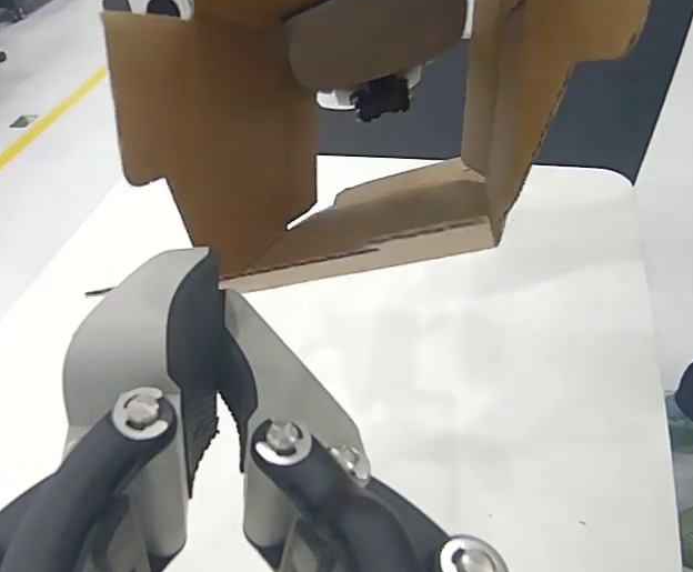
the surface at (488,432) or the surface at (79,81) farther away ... The surface at (79,81)
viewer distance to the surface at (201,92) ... 139 millimeters
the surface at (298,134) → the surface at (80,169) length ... 2048 millimeters
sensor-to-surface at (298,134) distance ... 212 millimeters
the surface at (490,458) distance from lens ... 398 millimeters
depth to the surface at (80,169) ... 1941 millimeters
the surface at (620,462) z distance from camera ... 396 millimeters
